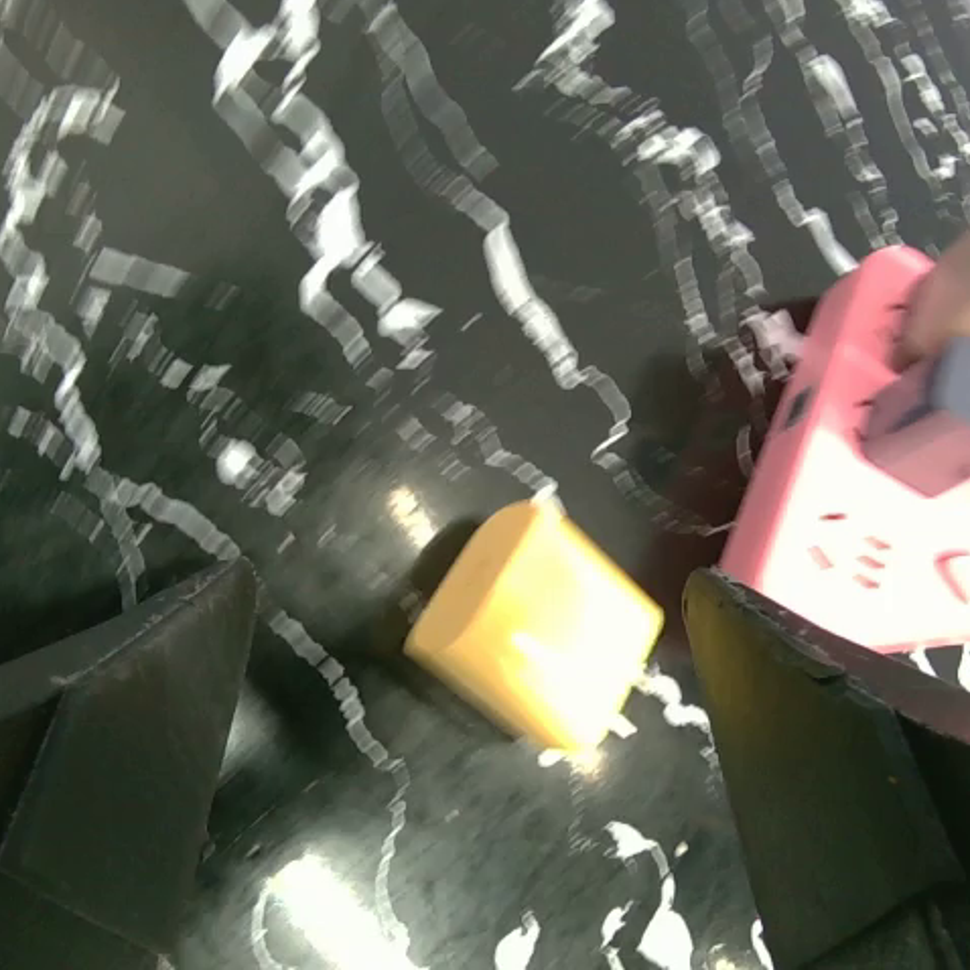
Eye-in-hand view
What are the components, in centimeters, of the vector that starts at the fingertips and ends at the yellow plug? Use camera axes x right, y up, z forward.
(1.2, -0.8, 1.6)

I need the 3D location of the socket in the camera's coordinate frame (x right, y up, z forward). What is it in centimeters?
(12.0, -1.0, 22.2)

